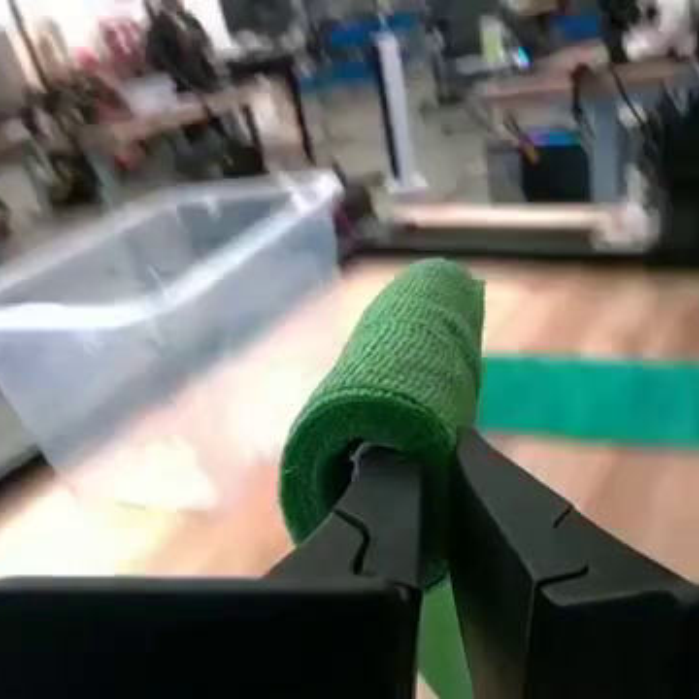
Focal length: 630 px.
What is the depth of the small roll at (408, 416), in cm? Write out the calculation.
Actual span ≈ 2.4 cm
Edges: (320, 380), (457, 437)
Span in the image = √((457 − 320)² + (437 − 380)²) = 148 px
Distance = focal length × actual span ÷ span in the image = 630 × 2.4 ÷ 148 = 10.2 cm
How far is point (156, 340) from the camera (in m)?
0.327
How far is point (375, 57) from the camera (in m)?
3.536
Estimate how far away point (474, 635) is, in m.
0.080
